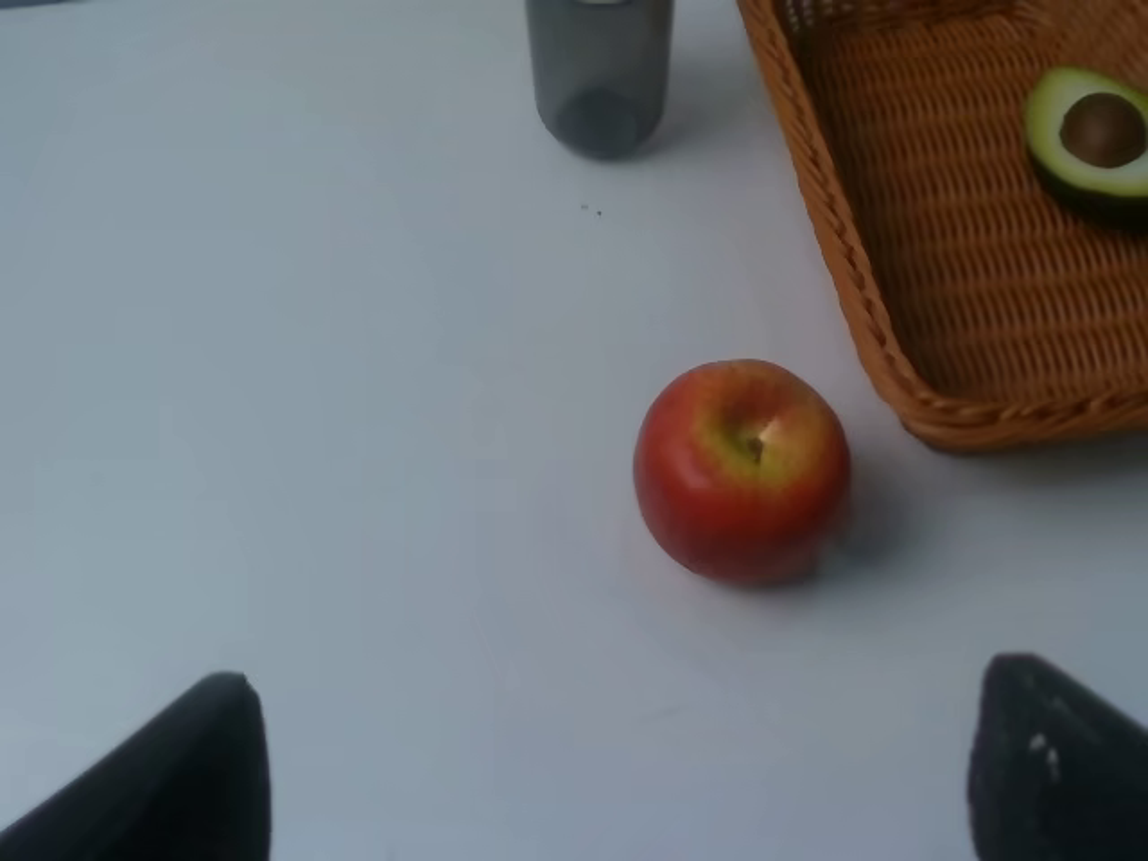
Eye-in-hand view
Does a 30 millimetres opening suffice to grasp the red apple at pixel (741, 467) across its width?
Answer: no
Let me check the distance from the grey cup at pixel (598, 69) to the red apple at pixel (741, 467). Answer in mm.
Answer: 206 millimetres
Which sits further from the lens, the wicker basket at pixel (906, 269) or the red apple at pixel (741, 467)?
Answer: the wicker basket
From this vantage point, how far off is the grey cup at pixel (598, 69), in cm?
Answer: 48.4 centimetres
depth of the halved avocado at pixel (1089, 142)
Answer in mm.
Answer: 466 millimetres
